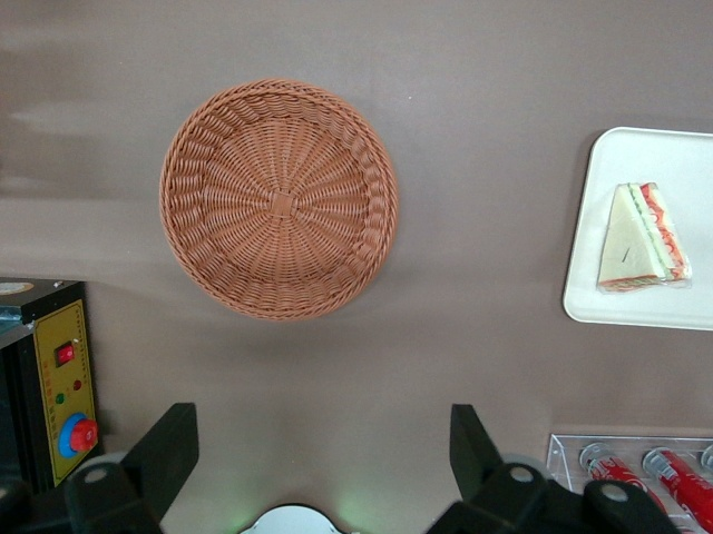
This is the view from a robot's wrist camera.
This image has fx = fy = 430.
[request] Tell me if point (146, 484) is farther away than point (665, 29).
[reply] no
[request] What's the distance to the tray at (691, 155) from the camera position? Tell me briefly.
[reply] Approximately 565 mm.
